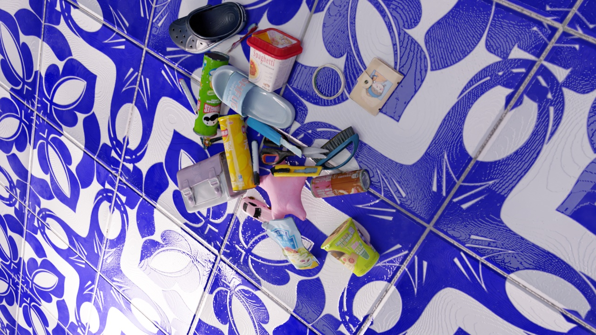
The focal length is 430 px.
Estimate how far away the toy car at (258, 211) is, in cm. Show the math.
Edge pixels: (241, 200), (272, 217)
Real size across the view ≈ 10.4 cm
Apparent size = sqrt((272 - 241)^2 + (217 - 200)^2) = 35 px
Distance from the camera = focal length * real size / apparent size = 430 * 10.4 / 35 = 127.8 cm
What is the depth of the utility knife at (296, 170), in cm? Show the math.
Edge pixels: (270, 170), (321, 171)
Real size across the view ≈ 13.1 cm
Apparent size = sqrt((321 - 270)^2 + (171 - 170)^2) = 51 px
Distance from the camera = focal length * real size / apparent size = 430 * 13.1 / 51 = 110.5 cm
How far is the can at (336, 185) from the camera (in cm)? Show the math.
Edge pixels: (310, 188), (370, 179)
Real size across the view ≈ 15.3 cm
Apparent size = sqrt((370 - 310)^2 + (188 - 179)^2) = 61 px
Distance from the camera = focal length * real size / apparent size = 430 * 15.3 / 61 = 107.9 cm
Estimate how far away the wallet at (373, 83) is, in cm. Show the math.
Edge pixels: (389, 65), (359, 105)
Real size across the view ≈ 11.7 cm
Apparent size = sqrt((389 - 359)^2 + (105 - 65)^2) = 50 px
Distance from the camera = focal length * real size / apparent size = 430 * 11.7 / 50 = 100.6 cm
